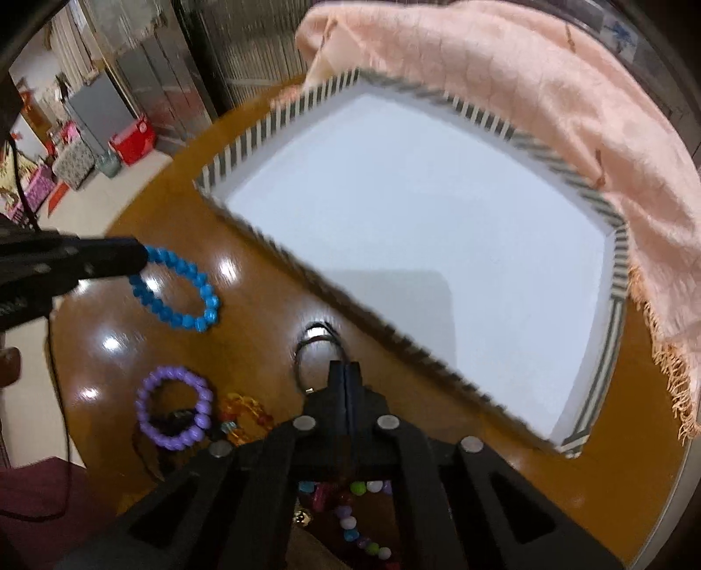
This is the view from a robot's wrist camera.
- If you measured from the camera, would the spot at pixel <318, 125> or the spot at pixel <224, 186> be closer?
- The spot at pixel <224, 186>
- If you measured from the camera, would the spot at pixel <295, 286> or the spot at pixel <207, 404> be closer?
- The spot at pixel <207, 404>
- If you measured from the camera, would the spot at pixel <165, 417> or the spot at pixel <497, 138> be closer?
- The spot at pixel <165, 417>
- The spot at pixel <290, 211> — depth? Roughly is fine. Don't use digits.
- Eight inches
